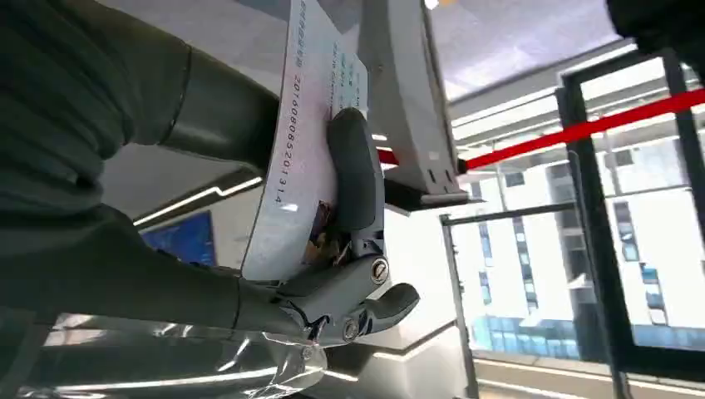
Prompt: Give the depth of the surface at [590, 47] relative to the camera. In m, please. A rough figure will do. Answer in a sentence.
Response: The camera depth at the surface at [590, 47] is 2.7m.

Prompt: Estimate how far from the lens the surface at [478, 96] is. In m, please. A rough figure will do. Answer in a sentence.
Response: The camera depth at the surface at [478, 96] is 3.4m.

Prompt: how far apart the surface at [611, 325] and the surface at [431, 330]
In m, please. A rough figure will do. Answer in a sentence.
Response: A straight line from the surface at [611, 325] to the surface at [431, 330] would be 1.5m long.

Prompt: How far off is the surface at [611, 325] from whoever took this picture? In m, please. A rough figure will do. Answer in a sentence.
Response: The surface at [611, 325] is at a depth of 2.9m.

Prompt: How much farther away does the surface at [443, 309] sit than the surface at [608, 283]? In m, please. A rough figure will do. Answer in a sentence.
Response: The surface at [443, 309] is farther from the camera than the surface at [608, 283] by 0.9m.

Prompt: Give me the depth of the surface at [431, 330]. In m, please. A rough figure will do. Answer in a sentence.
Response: From the lens, the surface at [431, 330] is about 3.5m away.

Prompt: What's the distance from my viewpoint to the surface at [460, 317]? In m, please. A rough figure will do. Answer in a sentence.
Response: Relative to the camera, the surface at [460, 317] sits at a depth of 4.0m.

